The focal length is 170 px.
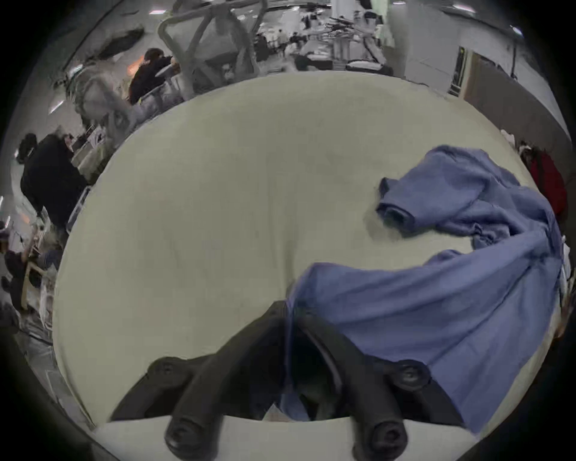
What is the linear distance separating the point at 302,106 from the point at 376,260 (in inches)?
12.56

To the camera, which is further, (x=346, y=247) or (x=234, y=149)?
(x=234, y=149)

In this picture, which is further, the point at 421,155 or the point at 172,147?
the point at 172,147

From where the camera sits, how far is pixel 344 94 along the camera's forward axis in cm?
30.9

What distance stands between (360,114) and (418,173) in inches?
7.41

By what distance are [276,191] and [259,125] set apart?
17.8cm

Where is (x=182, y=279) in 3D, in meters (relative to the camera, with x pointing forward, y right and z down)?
(0.142, -0.103, 0.047)

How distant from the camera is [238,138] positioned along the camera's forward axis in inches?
9.89

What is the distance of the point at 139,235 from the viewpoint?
0.605ft

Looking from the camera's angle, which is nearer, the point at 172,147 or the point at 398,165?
the point at 398,165

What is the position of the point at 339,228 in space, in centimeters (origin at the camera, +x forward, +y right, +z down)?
(14.3, 4.4, -0.2)

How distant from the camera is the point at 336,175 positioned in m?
0.174

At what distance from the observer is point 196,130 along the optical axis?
1.059 ft

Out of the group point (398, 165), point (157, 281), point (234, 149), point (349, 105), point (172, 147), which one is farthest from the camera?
point (172, 147)

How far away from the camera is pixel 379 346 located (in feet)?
0.289

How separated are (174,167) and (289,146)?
0.213m

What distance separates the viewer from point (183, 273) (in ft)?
0.475

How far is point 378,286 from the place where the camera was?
4.23 inches

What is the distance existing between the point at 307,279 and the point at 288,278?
0.65 inches

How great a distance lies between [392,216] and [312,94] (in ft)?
1.201

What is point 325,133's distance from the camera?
219 mm

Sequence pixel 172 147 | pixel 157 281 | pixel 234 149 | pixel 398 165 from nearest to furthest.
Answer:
1. pixel 157 281
2. pixel 398 165
3. pixel 234 149
4. pixel 172 147

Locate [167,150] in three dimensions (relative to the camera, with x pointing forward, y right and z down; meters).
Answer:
(0.306, -0.284, -0.189)
